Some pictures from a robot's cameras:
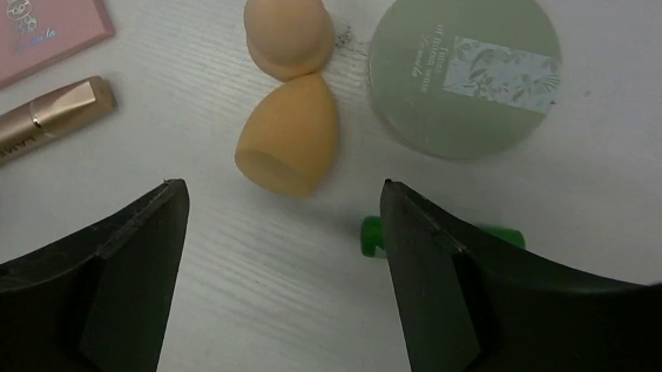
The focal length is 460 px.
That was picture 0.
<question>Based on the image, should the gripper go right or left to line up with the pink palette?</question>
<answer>Left.</answer>
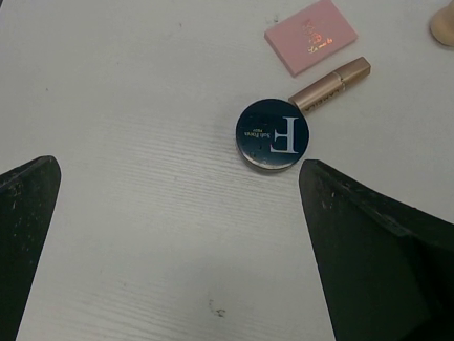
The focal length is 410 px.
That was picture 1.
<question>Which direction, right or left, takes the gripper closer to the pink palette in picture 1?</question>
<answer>Right.</answer>
